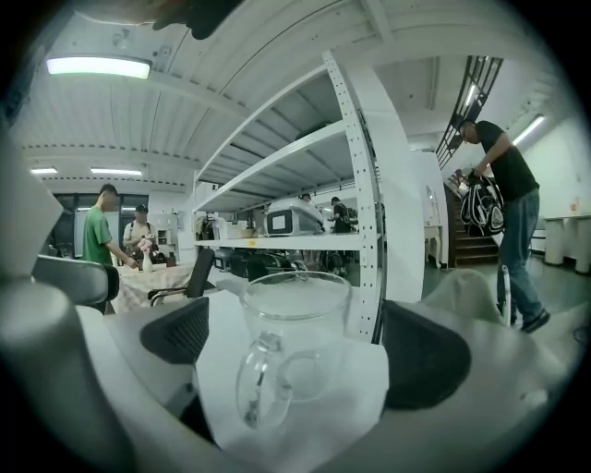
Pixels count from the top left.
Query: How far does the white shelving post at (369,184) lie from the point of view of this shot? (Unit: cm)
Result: 38.2 centimeters
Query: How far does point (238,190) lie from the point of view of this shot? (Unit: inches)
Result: 42.8 inches
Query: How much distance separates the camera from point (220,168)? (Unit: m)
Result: 1.410 meters
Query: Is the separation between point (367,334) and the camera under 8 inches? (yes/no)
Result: no
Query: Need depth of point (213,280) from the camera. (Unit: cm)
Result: 127.4 centimeters
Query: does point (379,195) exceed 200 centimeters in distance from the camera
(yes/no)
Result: no
